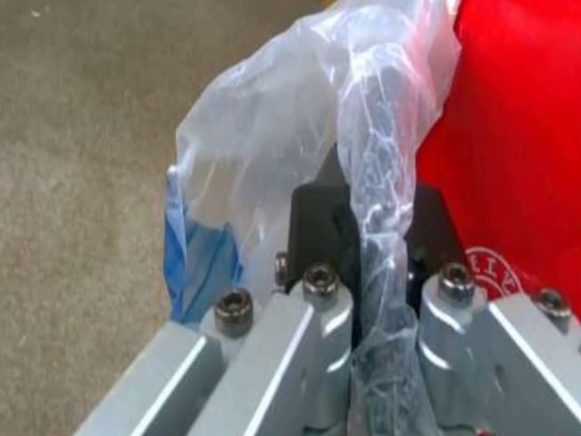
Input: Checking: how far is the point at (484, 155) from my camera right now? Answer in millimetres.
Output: 169
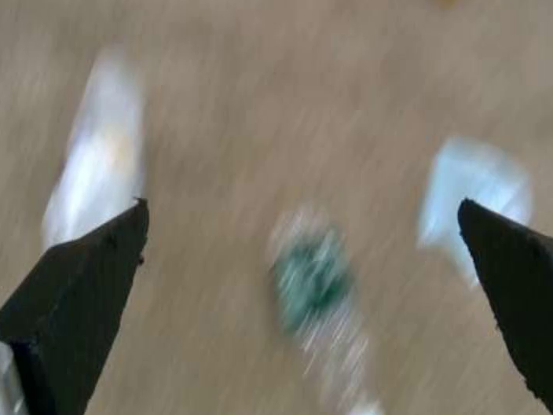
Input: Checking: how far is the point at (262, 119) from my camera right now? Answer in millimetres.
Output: 534
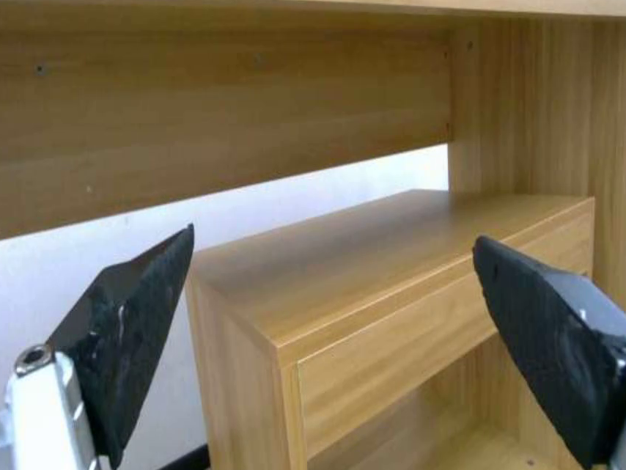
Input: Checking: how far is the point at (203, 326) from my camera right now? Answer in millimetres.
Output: 574
